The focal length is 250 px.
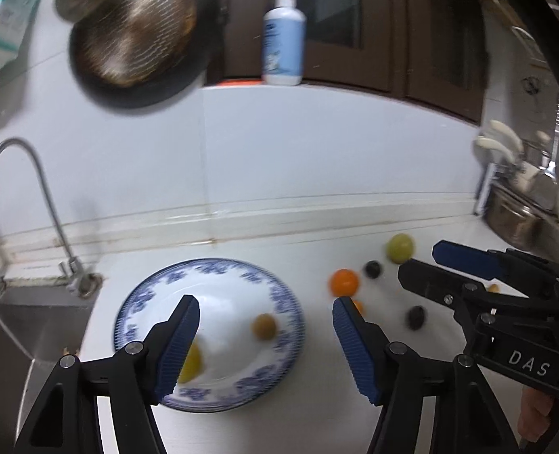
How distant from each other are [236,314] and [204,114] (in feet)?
0.850

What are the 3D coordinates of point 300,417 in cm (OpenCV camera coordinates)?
(2.3, 18.5, 19.0)

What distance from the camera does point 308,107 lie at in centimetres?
32.9

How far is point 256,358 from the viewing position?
243 millimetres

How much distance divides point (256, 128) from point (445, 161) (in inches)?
18.63

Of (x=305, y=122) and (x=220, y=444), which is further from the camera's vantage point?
(x=305, y=122)

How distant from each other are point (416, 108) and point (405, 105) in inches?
1.44

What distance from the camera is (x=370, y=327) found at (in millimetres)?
84

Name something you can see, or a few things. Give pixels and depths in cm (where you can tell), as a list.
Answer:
- steel sink (6,345)
- plate (285,296)
- smaller dull tan round fruit (264,326): 26.5 cm

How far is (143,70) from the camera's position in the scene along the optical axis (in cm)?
20.5

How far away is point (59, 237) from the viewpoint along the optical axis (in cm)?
27.4

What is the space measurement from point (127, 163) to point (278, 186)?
0.224 m

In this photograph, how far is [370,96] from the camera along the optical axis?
35.6cm

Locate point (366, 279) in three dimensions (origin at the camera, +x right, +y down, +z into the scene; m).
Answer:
(0.131, 0.077, 0.349)

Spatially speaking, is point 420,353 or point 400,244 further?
point 400,244

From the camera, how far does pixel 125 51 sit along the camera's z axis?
0.588 feet

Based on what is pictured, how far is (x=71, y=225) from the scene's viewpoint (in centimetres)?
27.7
